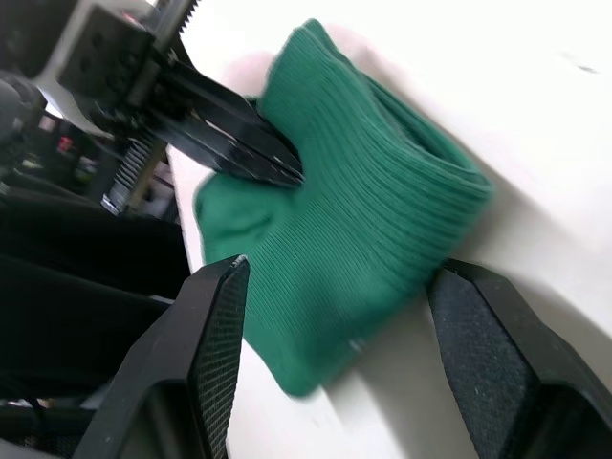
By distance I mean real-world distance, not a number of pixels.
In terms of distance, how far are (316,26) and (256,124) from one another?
41 mm

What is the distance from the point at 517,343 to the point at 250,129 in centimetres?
11.5

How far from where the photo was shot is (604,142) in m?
0.083

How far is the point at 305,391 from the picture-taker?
0.121m

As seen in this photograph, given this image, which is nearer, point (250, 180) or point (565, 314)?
point (565, 314)

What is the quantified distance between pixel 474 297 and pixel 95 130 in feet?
0.540

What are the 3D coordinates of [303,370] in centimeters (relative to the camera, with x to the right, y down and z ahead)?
(0.0, 4.6, 11.9)

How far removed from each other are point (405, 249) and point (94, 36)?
5.07 inches

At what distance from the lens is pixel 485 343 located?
0.235 ft

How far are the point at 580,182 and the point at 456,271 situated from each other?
0.035 metres

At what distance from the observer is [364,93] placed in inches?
4.29

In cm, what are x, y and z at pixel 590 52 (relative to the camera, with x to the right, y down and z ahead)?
(7.0, -4.3, 8.9)

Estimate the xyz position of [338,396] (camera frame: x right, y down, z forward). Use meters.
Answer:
(0.011, 0.053, 0.117)

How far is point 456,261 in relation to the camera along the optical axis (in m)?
0.091

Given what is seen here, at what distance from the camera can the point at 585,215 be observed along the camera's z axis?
0.267ft

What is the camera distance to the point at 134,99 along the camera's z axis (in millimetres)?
148

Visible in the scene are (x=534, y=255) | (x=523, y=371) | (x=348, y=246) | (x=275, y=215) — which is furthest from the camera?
(x=275, y=215)

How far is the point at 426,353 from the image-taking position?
9.4cm

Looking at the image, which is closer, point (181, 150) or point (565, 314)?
point (565, 314)

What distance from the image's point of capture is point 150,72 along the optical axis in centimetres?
14.7

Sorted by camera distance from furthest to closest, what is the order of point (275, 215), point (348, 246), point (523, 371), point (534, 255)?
point (275, 215), point (348, 246), point (534, 255), point (523, 371)

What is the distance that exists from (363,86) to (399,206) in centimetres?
4.3

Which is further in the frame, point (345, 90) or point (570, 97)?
point (345, 90)
